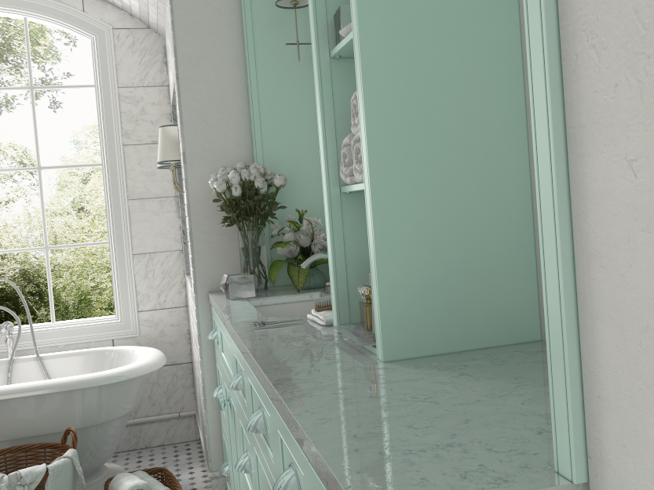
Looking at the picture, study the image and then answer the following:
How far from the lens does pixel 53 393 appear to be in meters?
3.59

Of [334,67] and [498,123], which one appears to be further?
[334,67]

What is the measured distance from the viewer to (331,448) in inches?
45.2

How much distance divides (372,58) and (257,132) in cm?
194

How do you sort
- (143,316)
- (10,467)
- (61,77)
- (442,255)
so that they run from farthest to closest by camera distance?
(61,77), (143,316), (10,467), (442,255)

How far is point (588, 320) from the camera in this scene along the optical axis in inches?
35.5

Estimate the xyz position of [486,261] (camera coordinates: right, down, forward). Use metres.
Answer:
(0.41, 0.04, 1.78)

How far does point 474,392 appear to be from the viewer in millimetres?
1403

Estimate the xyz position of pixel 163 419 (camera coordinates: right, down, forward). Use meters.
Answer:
(-1.10, 1.18, 4.75)

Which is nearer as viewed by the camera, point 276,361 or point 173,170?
point 276,361

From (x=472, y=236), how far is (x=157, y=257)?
330 centimetres

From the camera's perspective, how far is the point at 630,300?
816 millimetres

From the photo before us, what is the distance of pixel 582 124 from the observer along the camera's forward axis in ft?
2.86

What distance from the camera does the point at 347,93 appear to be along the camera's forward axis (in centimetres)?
214

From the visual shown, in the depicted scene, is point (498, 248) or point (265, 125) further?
point (265, 125)

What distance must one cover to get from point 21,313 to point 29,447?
6.37 m

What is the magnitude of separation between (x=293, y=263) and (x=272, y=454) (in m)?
1.77

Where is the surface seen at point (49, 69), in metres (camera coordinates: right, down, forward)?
(-3.68, -2.34, 9.25)

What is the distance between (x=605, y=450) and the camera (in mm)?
892

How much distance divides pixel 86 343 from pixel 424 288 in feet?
11.3

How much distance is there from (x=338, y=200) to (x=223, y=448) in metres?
1.93

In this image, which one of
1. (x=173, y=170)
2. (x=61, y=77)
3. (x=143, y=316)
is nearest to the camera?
(x=173, y=170)

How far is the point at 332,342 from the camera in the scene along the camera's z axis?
2.03 meters
